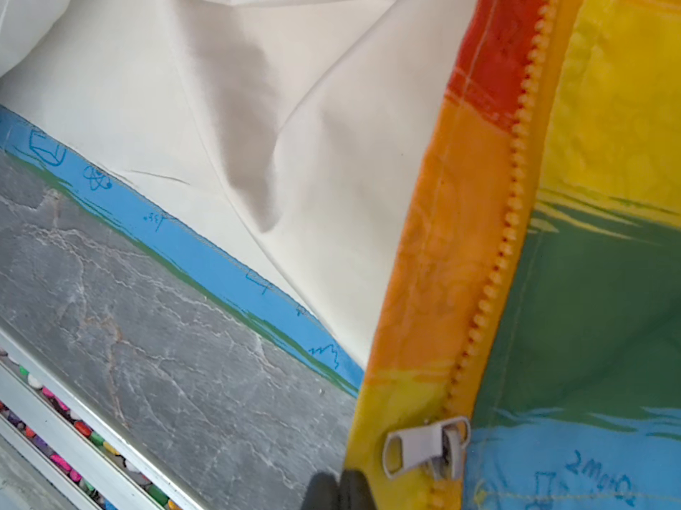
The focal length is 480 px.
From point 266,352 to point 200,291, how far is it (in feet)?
0.141

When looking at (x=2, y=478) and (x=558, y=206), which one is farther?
(x=2, y=478)

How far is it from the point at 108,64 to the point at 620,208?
228mm

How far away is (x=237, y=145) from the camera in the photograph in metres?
0.198

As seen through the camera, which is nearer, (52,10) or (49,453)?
(52,10)

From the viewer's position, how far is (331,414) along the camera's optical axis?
8.81 inches

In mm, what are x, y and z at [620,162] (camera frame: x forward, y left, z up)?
(148, -86, 27)

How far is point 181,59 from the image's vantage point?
19.6cm

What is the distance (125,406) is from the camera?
0.861 feet

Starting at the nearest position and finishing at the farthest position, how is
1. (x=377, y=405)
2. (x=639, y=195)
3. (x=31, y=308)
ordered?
1. (x=377, y=405)
2. (x=639, y=195)
3. (x=31, y=308)

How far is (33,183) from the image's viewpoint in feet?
0.854

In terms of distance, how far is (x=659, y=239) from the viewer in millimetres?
151

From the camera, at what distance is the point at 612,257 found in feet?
0.508

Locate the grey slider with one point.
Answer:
[448, 443]

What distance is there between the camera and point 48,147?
9.88 inches

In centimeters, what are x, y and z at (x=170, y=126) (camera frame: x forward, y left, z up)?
(22.4, 8.0, 5.7)

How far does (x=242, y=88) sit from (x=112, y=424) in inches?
7.40

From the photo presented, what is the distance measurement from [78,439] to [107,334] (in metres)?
0.069
